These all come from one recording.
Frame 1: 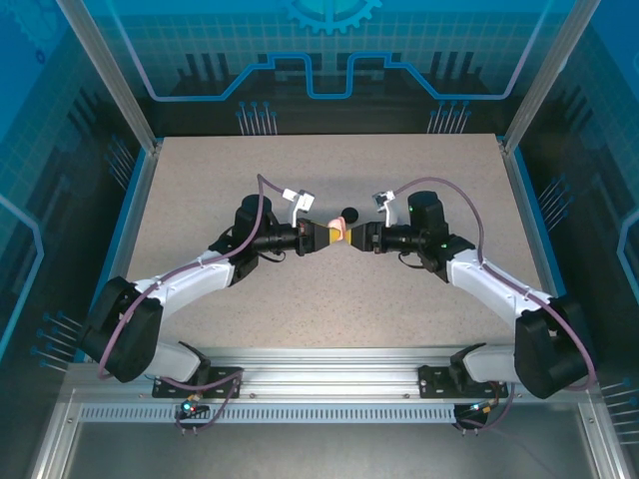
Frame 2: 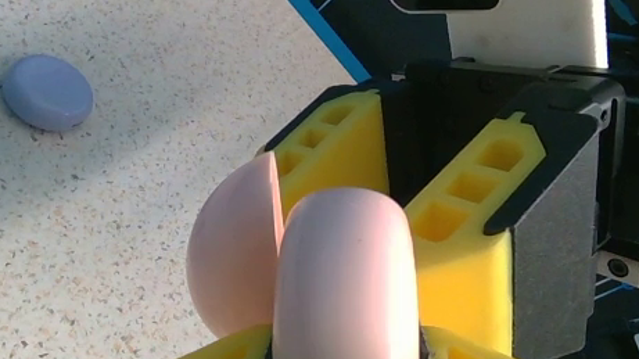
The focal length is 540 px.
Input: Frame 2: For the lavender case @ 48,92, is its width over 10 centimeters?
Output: Nope
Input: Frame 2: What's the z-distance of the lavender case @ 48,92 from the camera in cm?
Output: About 30.9 centimeters
